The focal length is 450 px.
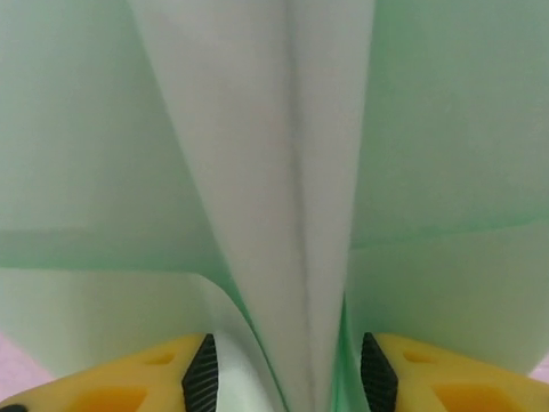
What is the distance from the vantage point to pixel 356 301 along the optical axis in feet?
0.324

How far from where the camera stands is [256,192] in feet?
0.301

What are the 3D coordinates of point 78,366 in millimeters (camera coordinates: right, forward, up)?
(-45, 104, -37)

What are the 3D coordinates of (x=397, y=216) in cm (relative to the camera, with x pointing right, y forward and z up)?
(2.5, 9.2, -0.2)

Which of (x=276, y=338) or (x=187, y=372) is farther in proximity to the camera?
(x=276, y=338)

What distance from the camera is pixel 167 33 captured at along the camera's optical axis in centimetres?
8.3

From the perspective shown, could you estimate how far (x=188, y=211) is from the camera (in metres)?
0.094

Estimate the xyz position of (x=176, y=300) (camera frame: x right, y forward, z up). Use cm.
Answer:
(-2.1, 9.7, -2.0)

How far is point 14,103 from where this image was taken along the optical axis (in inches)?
3.38

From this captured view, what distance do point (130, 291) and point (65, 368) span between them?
0.027m

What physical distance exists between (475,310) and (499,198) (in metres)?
0.026

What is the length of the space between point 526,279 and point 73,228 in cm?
9.4

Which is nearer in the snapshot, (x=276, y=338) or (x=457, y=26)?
(x=457, y=26)

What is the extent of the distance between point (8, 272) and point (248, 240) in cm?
5.3

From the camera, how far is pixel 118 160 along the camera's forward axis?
0.297 feet

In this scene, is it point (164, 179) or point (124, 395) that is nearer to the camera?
point (124, 395)

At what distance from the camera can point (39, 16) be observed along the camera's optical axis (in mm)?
80

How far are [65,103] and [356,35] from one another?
0.188 feet

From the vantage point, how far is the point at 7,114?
0.087m

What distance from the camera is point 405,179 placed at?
89 millimetres

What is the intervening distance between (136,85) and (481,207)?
0.073m
